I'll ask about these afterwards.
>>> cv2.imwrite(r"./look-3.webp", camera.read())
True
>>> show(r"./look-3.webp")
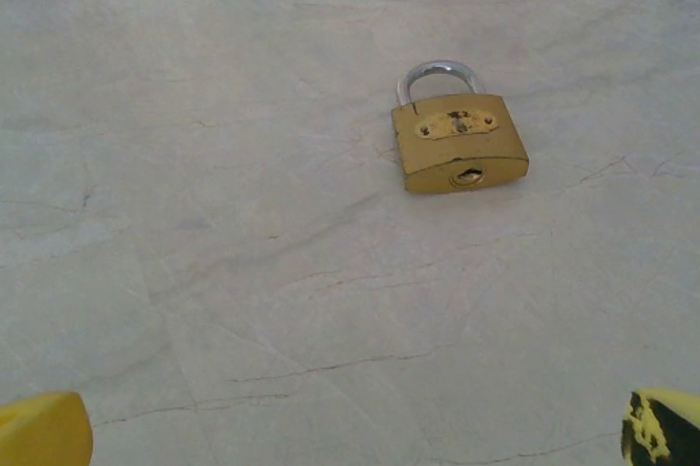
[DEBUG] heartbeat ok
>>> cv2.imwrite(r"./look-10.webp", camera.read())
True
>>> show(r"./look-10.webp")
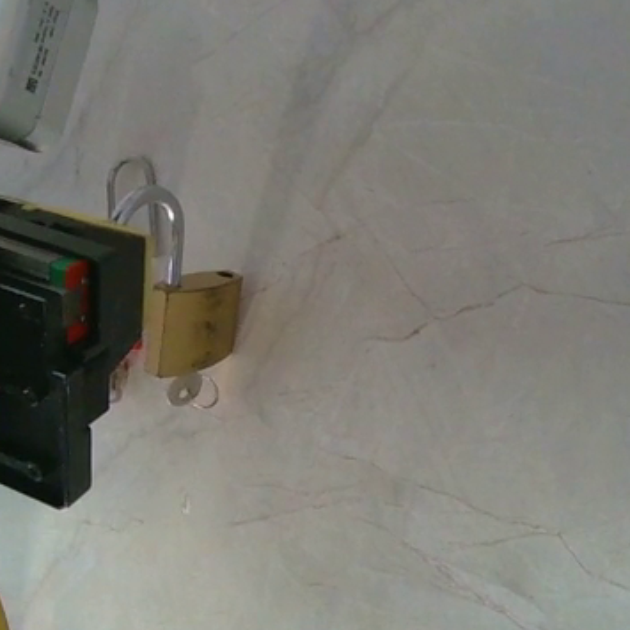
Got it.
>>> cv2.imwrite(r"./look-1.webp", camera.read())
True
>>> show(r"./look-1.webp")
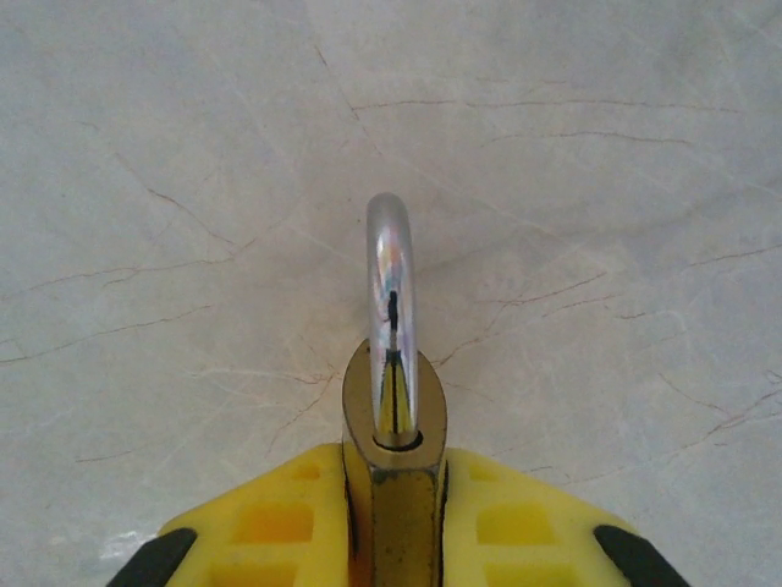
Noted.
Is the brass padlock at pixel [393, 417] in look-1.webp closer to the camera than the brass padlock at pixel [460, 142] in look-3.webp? yes
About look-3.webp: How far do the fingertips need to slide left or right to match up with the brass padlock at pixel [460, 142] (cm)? right: 4.3 centimetres
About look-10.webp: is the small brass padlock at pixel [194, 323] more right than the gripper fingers no
